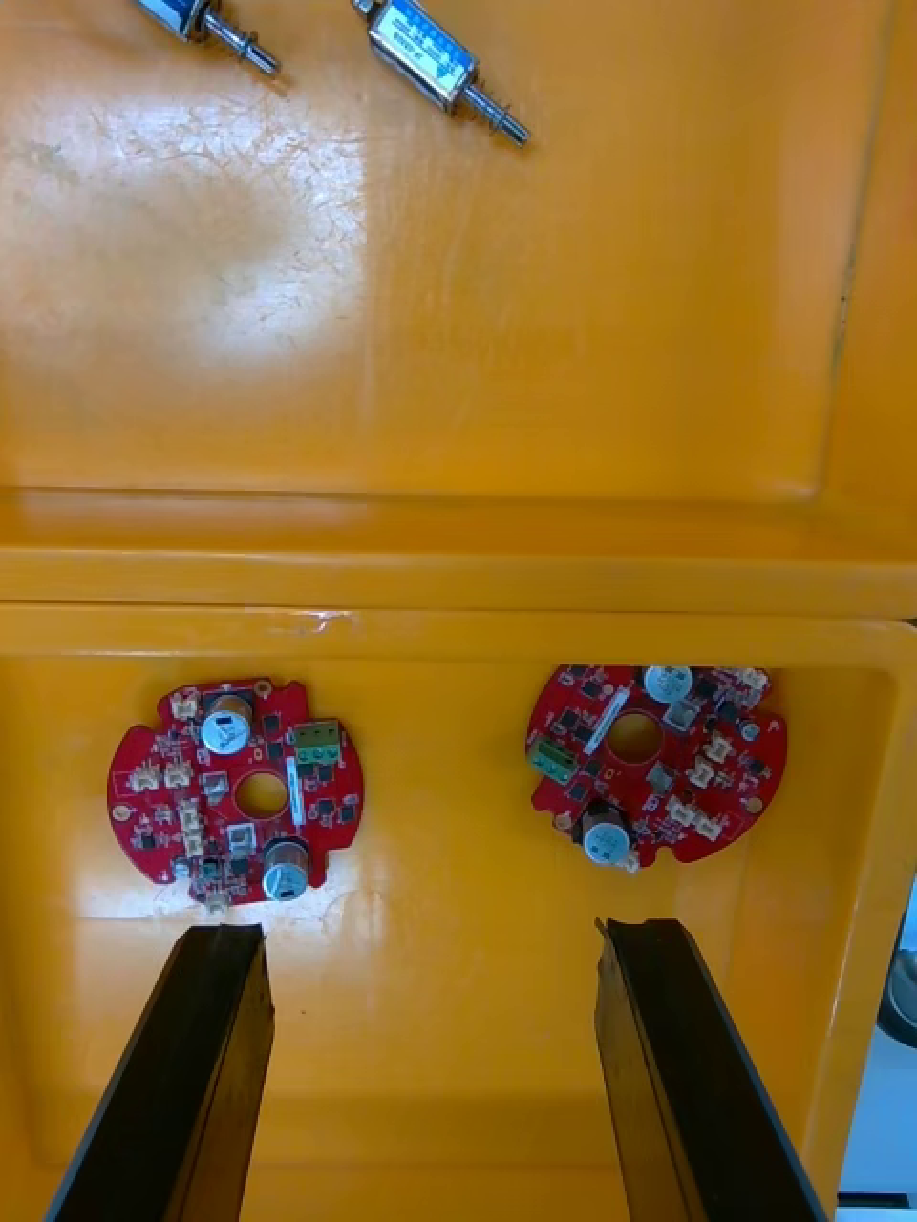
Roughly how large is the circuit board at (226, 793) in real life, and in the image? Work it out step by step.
Physical span ≈ 9.1 cm
Opposite edges: (110, 808), (362, 776)
Apparent span = √((362 − 110)² + (808 − 776)²) = 254 px
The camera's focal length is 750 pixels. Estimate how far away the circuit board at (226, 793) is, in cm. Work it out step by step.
Distance = focal length × physical span ÷ apparent span = 750 × 9.1 ÷ 254 = 26.9 cm
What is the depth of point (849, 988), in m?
0.232
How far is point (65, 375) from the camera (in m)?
0.242
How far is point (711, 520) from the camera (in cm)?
22.9
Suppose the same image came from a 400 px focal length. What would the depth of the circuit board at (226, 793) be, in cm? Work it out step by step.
Distance = focal length × physical span ÷ apparent span = 400 × 9.1 ÷ 254 = 14.3 cm
